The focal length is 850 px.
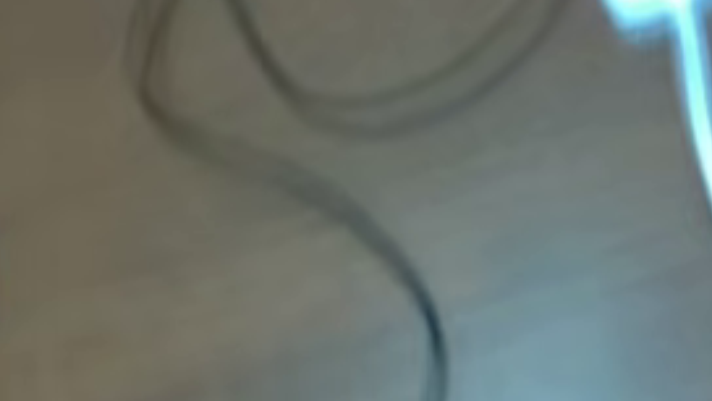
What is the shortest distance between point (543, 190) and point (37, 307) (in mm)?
304

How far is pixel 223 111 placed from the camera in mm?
521

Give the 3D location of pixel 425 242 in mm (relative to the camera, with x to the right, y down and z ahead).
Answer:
(35, 23, 451)

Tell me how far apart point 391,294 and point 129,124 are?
0.21m

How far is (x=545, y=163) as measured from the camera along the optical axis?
1.476 ft

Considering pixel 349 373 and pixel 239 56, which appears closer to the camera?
pixel 349 373

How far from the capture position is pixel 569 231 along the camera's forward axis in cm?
43.3

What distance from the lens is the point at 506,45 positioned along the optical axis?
484 millimetres

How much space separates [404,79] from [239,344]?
0.573 ft

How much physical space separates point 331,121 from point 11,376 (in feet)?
0.81

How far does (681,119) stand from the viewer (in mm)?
440

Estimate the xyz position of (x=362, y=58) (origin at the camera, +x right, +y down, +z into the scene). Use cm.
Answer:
(0.2, -8.1, 50.9)

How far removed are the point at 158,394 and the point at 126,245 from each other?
9.7 cm

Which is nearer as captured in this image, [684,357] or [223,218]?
[684,357]

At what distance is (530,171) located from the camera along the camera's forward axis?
0.45 meters

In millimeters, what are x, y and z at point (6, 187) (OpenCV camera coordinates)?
(-234, -9, 550)

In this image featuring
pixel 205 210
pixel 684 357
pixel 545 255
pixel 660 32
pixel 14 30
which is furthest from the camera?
pixel 14 30

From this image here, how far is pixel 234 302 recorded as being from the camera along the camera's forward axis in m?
0.47

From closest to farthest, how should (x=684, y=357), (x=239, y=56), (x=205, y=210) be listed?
1. (x=684, y=357)
2. (x=205, y=210)
3. (x=239, y=56)

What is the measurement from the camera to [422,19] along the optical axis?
0.51 m

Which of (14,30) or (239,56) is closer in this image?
(239,56)

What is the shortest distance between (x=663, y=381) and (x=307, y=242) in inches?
7.52

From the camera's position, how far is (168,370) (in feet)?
1.52
